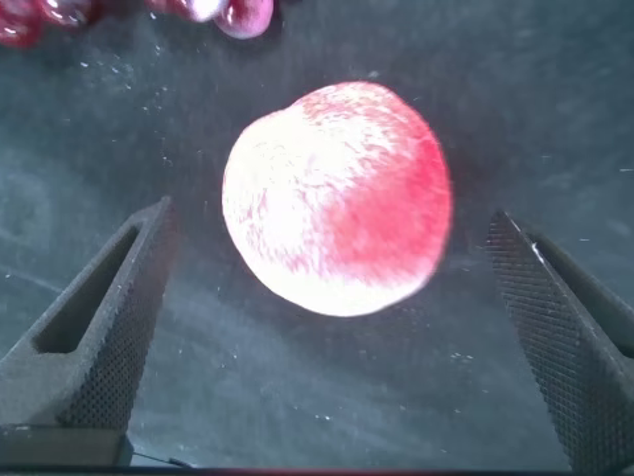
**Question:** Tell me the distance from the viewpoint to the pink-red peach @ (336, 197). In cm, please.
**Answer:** 10.0 cm

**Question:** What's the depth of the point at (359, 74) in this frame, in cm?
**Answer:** 14.4 cm

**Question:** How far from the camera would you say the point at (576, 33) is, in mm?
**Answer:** 134 mm

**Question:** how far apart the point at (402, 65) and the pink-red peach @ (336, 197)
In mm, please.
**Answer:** 67 mm

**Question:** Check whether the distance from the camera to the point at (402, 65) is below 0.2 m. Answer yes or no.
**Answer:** Yes

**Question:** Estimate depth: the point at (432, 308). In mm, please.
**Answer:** 200 mm

